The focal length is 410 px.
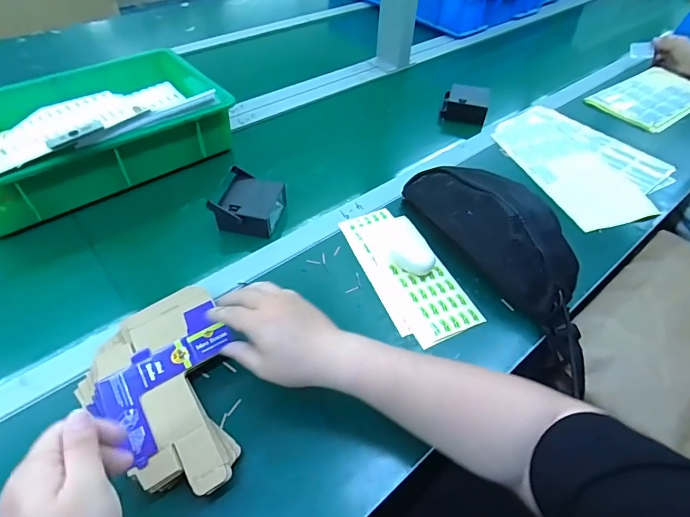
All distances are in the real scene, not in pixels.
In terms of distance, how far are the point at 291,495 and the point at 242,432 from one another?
0.253ft

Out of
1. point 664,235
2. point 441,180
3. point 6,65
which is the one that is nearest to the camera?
point 441,180

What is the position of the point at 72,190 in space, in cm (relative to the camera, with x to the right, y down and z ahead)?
(-39.7, -9.9, 60.2)

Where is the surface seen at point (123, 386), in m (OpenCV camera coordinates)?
(-0.225, 0.130, 0.421)

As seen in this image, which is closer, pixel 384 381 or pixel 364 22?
pixel 384 381

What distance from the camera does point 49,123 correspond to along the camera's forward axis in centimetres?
69.9

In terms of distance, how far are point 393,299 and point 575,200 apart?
1.685ft

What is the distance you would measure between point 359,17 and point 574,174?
90.4 cm

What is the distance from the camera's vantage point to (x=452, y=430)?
369 millimetres

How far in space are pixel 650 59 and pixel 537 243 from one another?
2.820 feet

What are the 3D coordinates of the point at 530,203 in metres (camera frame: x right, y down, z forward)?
(0.237, -0.070, 0.528)

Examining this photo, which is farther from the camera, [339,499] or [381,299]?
[381,299]

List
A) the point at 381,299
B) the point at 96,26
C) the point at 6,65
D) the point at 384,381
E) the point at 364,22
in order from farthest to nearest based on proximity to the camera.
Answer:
1. the point at 364,22
2. the point at 96,26
3. the point at 6,65
4. the point at 381,299
5. the point at 384,381

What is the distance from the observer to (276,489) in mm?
404

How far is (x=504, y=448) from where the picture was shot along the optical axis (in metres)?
0.348

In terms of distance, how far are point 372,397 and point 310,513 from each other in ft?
0.440

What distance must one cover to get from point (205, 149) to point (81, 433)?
522 millimetres

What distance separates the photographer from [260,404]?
436 millimetres

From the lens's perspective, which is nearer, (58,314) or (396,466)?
(396,466)

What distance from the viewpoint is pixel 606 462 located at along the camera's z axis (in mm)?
288

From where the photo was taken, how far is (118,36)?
109.1cm

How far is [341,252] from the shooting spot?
23.10 inches

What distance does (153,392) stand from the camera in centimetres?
41.7
